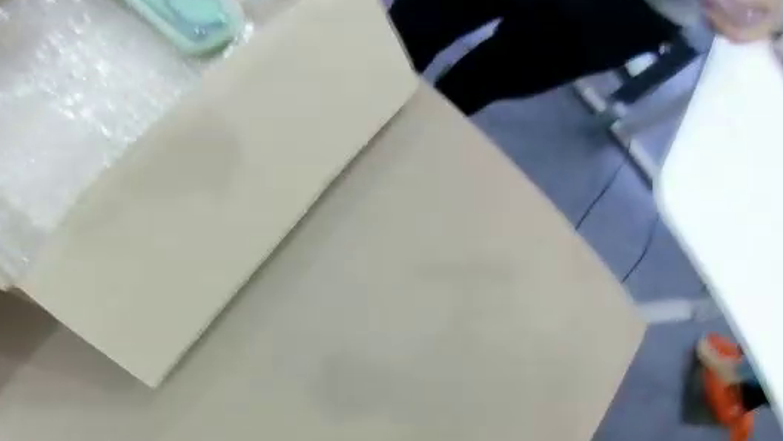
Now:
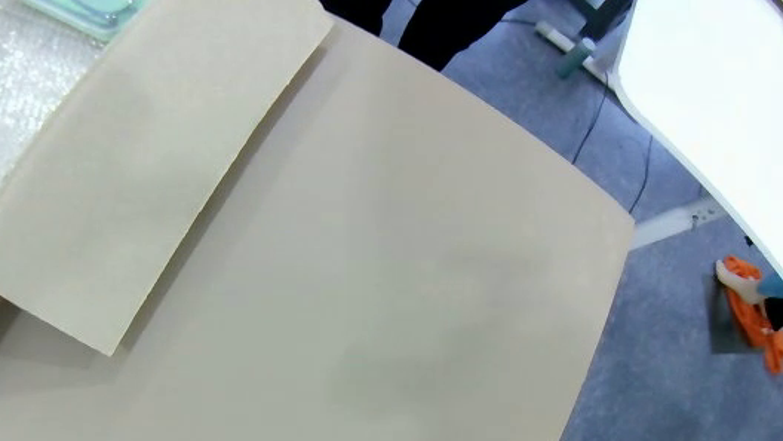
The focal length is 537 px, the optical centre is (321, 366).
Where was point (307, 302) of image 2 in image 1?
[348, 361]
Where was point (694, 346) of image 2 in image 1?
[664, 414]
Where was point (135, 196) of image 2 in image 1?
[207, 237]
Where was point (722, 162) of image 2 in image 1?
[736, 272]
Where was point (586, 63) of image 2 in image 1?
[613, 127]
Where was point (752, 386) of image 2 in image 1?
out of view
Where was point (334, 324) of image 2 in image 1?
[369, 386]
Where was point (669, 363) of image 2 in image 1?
[637, 427]
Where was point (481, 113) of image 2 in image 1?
[534, 199]
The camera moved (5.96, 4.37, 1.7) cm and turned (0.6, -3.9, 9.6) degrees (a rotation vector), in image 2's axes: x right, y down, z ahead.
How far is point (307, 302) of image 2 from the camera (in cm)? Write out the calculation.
In image 1: (348, 361)
Lens distortion: small
With the camera's turn undone = (348, 361) rotated by (-0.6, 3.9, -9.6) degrees = (384, 359)
Shift in x = 384 − 307 = 77 px
Pixels from centre = 384 − 321 = 63 px
Depth = (focal length × move right − pixels from centre × move ahead) ÷ shift = (537 × 5.96 − 63 × 1.7) ÷ 77 = (3200.52 − 107.1) ÷ 77 = 3093.42 ÷ 77 = 40.2 cm
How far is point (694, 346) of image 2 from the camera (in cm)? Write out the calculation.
In image 1: (664, 414)
Lens distortion: too large to triangulate
Estimated depth ≈ 152.1 cm
